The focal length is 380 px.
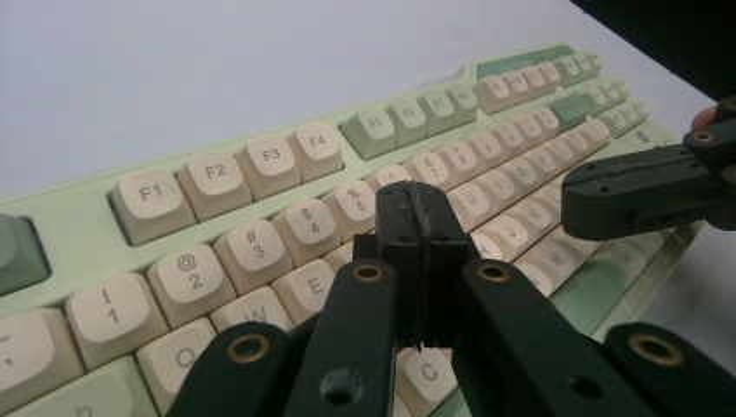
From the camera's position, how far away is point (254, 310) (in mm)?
102

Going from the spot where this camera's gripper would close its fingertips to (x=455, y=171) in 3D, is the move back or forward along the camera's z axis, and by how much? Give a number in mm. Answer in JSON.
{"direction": "forward", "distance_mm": 45}

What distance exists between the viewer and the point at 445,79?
0.266m

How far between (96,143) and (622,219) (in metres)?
0.203

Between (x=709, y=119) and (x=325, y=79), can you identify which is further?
(x=325, y=79)

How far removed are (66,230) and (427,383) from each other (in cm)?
10.8

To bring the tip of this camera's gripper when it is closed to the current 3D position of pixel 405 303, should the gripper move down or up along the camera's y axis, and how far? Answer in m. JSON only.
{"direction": "down", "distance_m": 0.018}

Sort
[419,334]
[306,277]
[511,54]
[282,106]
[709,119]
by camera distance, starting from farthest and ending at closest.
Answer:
[511,54] → [282,106] → [709,119] → [306,277] → [419,334]

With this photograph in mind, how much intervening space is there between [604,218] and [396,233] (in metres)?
0.086

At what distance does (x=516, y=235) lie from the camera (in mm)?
149

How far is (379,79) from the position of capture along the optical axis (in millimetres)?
243

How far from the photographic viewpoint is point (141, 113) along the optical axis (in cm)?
17.2

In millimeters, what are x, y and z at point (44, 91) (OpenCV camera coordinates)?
(-142, -51, 163)

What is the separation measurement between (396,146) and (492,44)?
0.220 meters

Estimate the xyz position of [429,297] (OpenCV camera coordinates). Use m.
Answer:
(0.013, 0.018, 0.078)

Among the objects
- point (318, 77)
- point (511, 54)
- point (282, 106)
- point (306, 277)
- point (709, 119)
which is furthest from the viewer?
point (511, 54)

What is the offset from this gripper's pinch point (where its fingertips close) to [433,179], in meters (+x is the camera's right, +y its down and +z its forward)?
(0.016, -0.013, 0.038)

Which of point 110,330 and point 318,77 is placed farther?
point 318,77

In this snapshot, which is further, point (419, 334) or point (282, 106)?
point (282, 106)

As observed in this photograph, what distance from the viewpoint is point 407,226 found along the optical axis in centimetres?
8.1

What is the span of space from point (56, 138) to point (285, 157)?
0.102 meters

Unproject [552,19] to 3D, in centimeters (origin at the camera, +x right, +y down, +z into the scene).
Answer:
(20.0, -20.5, 40.6)

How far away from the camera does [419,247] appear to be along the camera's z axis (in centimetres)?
7.6

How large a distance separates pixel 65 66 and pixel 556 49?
0.301m

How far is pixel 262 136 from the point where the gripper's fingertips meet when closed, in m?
0.056

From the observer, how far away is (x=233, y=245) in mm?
107

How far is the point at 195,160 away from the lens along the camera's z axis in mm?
115
